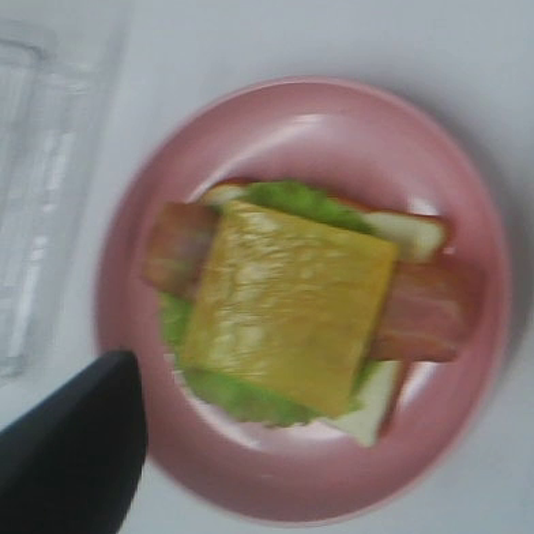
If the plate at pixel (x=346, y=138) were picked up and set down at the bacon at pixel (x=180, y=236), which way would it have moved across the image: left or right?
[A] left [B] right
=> [A] left
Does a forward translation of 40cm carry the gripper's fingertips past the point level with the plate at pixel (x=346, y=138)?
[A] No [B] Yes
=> [B] Yes
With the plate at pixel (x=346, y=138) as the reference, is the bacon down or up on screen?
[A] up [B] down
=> [B] down
